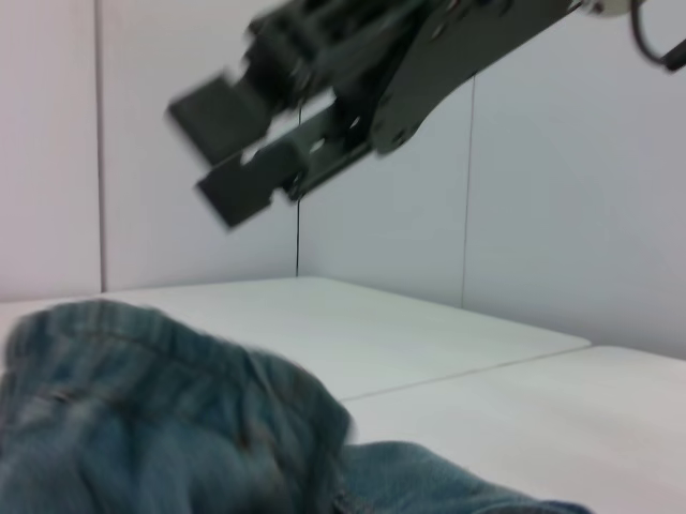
Comparing pixel (684,329) and pixel (553,126), the smaller distance from the camera belongs to pixel (684,329).
Pixel (611,146) sits 79.6 centimetres from the camera.
The camera sees pixel (531,414) at a depth of 50.9 centimetres.
Of pixel (102,42) and pixel (357,191), the more remote from the camera is pixel (357,191).
From the viewpoint of this photo, pixel (163,190) is 106.5 centimetres away.
A string stretched from pixel (102,42) to pixel (684,329) would measure 87.4 centimetres.
